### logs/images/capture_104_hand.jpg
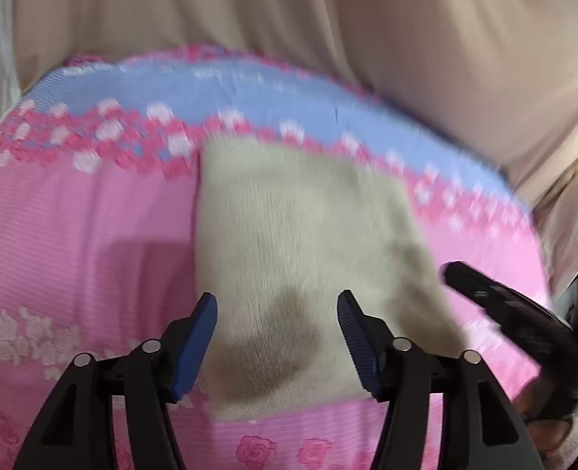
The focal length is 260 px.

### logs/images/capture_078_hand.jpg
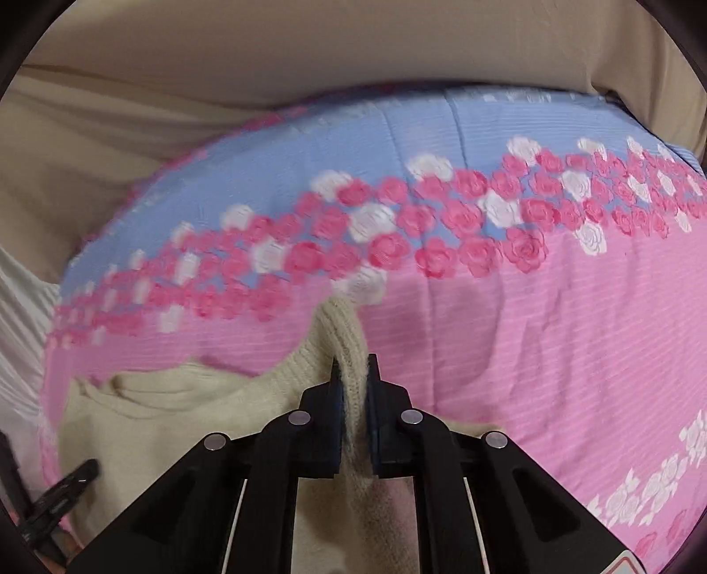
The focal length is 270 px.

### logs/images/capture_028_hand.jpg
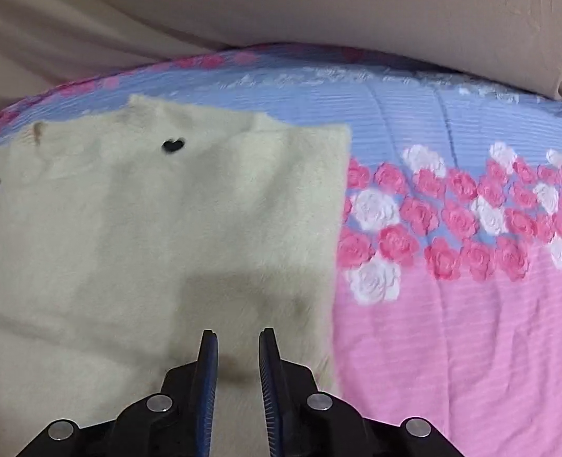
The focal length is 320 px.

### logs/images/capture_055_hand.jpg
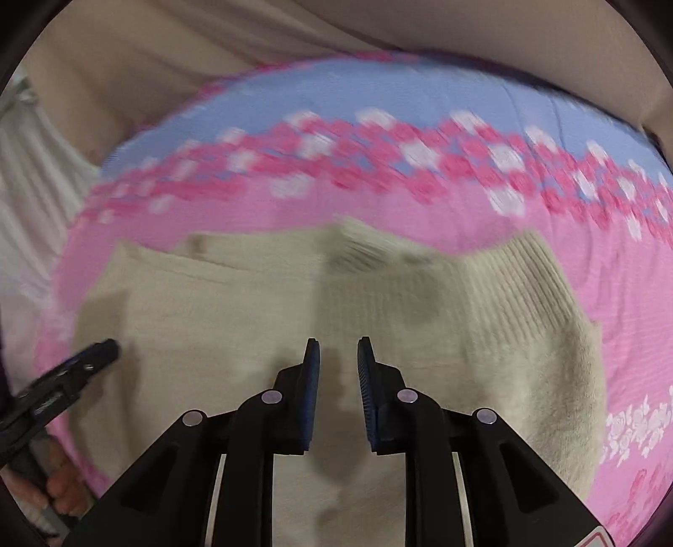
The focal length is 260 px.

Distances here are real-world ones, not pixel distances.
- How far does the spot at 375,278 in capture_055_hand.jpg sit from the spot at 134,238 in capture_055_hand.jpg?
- I'd say 26.7 cm.
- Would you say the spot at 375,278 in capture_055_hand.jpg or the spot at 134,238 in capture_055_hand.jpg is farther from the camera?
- Probably the spot at 134,238 in capture_055_hand.jpg.
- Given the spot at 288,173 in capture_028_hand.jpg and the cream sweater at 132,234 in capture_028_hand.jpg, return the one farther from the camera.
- That would be the spot at 288,173 in capture_028_hand.jpg.
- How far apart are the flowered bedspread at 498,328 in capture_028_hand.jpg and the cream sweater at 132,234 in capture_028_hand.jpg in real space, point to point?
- They're about 23.2 cm apart.
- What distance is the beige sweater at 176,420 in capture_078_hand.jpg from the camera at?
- Estimated at 16.1 cm.
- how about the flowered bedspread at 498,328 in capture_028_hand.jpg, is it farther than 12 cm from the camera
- yes
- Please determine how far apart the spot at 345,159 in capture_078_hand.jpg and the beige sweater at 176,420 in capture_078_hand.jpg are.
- About 27.0 cm apart.
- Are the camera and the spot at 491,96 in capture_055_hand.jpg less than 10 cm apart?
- no
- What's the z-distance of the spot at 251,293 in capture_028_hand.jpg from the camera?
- I'd estimate 16.4 cm.
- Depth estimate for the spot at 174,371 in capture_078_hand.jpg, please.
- Maybe 18.2 cm.
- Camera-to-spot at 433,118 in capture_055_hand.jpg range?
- 21.2 cm or so.
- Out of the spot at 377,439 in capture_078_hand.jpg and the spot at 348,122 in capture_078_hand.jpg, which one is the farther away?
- The spot at 348,122 in capture_078_hand.jpg sits farther back.
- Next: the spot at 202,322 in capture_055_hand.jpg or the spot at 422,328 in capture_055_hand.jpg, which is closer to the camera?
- It looks like the spot at 422,328 in capture_055_hand.jpg is nearer.
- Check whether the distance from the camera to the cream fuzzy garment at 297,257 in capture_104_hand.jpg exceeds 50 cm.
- no
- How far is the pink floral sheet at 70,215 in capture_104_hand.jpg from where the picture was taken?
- Roughly 18.4 cm.
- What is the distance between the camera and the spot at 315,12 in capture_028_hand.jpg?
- It's about 30.0 cm away.
